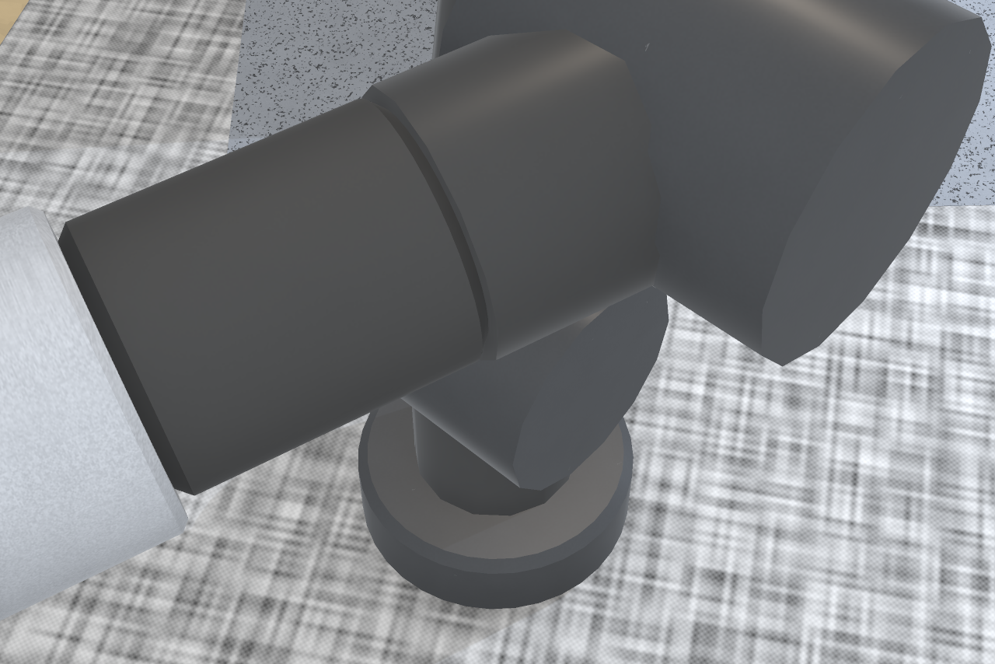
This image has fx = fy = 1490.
the spot at pixel <534, 442>/the spot at pixel <340, 547> farther from lens ... the spot at pixel <340, 547>
the spot at pixel <843, 354> depth estimate ... 663mm
the spot at pixel <409, 410> depth ... 600mm
closer to camera (the spot at pixel <230, 291> vs the spot at pixel <433, 476>) ... the spot at pixel <230, 291>
